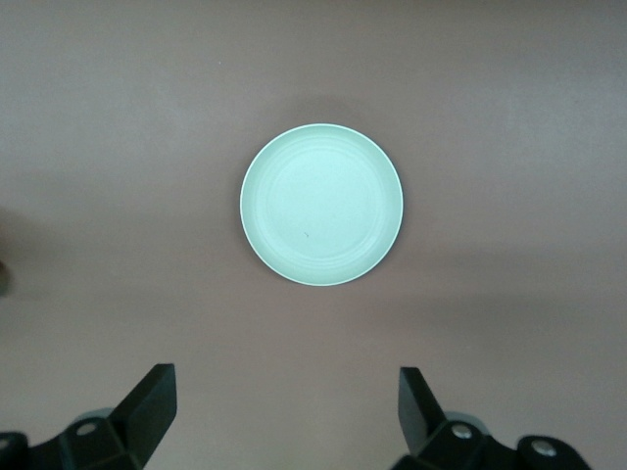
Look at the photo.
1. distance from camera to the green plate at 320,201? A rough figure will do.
The camera is 55 cm from the green plate at 320,201.
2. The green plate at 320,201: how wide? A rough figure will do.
About 23 cm, judging by the image.
